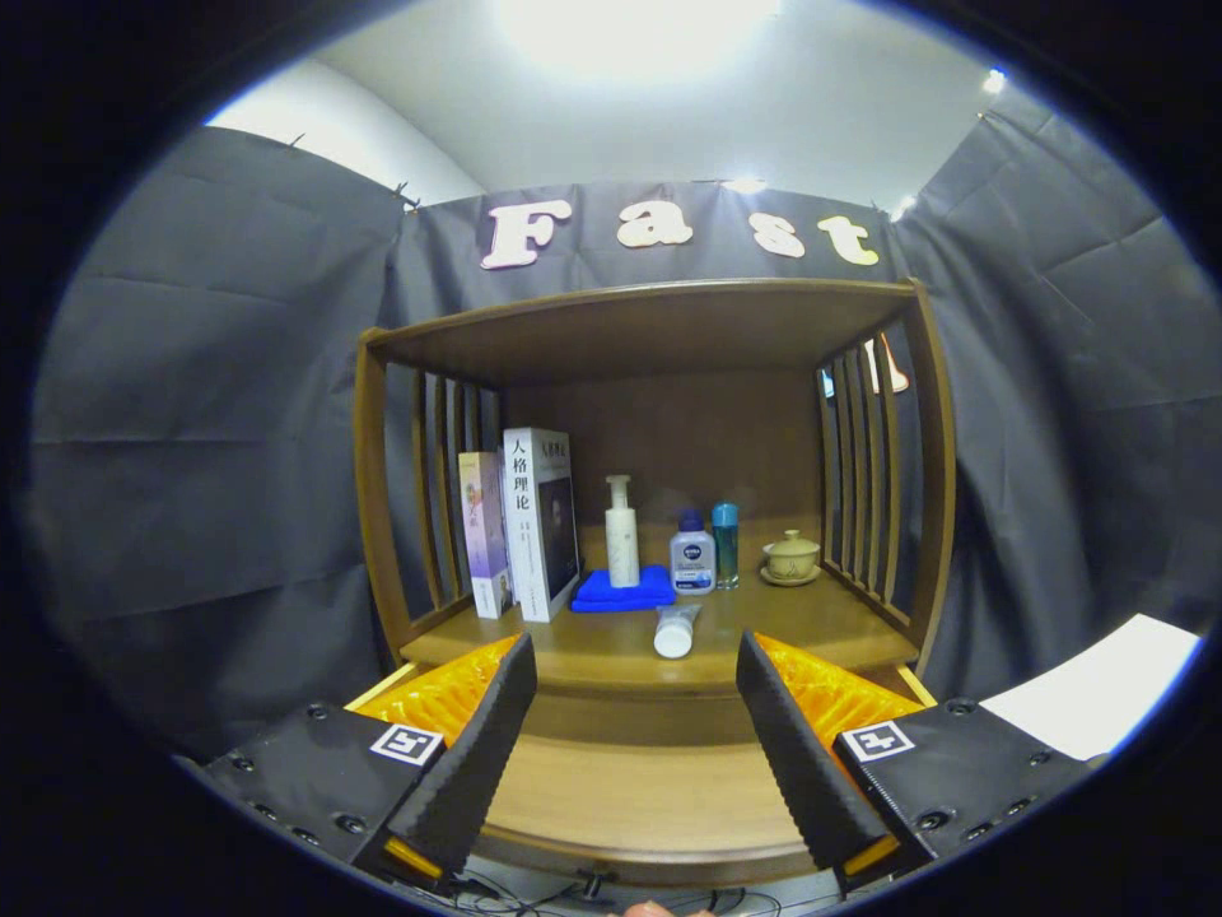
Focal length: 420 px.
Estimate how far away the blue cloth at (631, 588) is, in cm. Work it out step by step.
Real size ≈ 12.4 cm
Endpoints: (576, 594), (669, 584)
Size in pixels = √((669 − 576)² + (594 − 584)²) = 94 px
Depth = focal length × real size ÷ size in pixels = 420 × 12.4 ÷ 94 = 55.4 cm
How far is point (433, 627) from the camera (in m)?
0.437
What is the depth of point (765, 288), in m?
0.311
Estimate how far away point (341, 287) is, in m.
0.807
